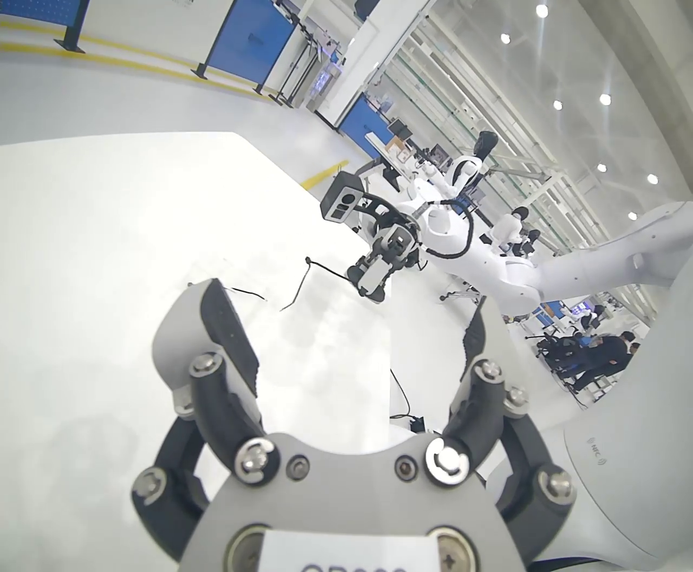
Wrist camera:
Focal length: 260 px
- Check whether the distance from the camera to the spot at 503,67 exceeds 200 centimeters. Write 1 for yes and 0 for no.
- 1
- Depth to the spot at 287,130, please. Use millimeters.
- 3631 millimeters
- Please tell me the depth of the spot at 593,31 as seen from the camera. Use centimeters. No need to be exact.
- 306 centimeters
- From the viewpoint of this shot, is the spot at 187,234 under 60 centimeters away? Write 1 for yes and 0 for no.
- 1
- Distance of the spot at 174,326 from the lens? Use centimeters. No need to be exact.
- 8 centimeters
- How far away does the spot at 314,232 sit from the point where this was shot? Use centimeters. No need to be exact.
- 63 centimeters
